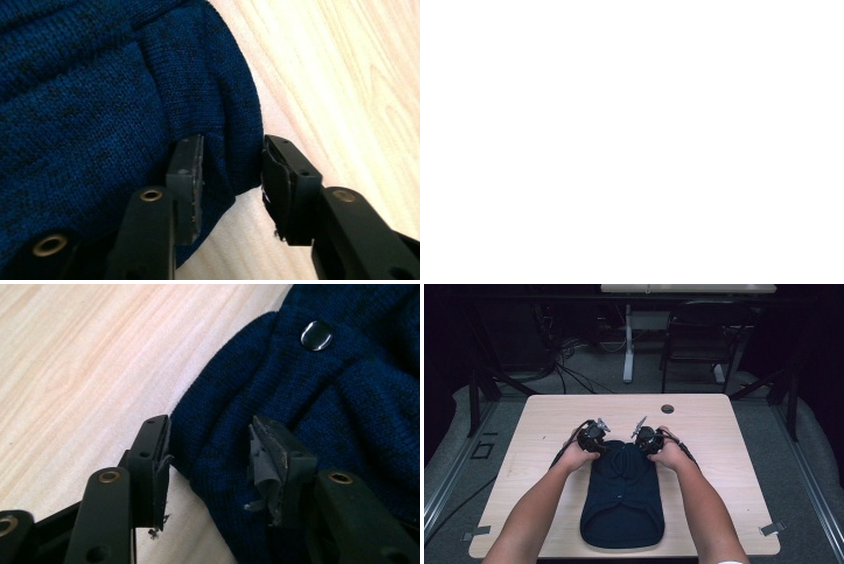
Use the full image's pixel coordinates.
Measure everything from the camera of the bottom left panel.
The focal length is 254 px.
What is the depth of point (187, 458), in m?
0.105
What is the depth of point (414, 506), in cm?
8.5
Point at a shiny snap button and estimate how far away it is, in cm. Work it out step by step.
Location: (316, 334)
Edge pixels: (304, 328), (329, 344)
Apparent size = √((329 - 304)² + (344 - 328)²) = 30 px
Physical size ≈ 1.2 cm
Depth = focal length × physical size / apparent size = 254 × 1.2 / 30 = 10.2 cm
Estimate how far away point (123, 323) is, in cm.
15.0
